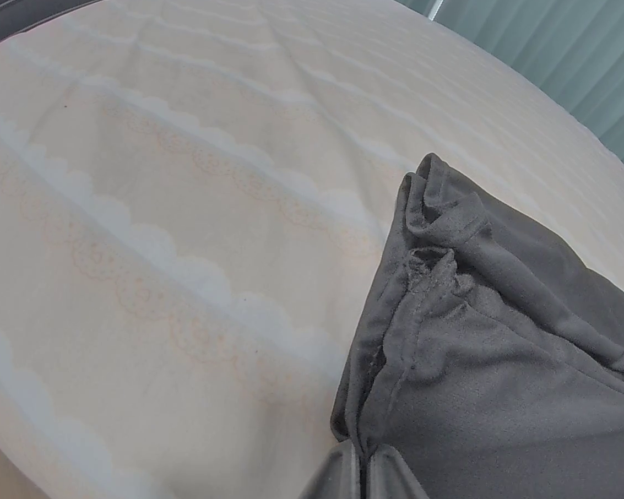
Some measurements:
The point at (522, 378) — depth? 10.8 centimeters
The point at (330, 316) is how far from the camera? 11.8 centimeters
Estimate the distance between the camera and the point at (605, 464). 8.5 centimeters
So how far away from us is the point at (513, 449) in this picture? 9.1 centimeters
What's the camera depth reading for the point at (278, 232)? 14.0 centimeters
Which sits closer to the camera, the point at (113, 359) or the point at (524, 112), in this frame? the point at (113, 359)
